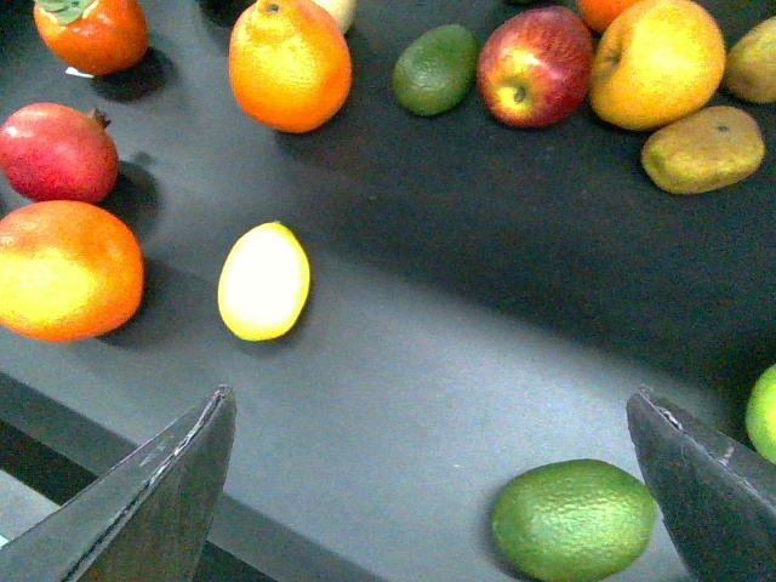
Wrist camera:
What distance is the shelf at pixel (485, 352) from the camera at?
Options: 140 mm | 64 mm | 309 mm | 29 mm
309 mm
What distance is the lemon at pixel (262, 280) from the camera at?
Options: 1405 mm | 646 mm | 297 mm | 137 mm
297 mm
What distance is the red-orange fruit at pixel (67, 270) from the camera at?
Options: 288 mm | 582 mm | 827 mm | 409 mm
288 mm
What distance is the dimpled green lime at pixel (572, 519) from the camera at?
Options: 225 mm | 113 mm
225 mm
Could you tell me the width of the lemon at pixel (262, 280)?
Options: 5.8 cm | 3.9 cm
5.8 cm
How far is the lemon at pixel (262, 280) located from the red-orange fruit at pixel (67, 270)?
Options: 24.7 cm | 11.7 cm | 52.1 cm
11.7 cm
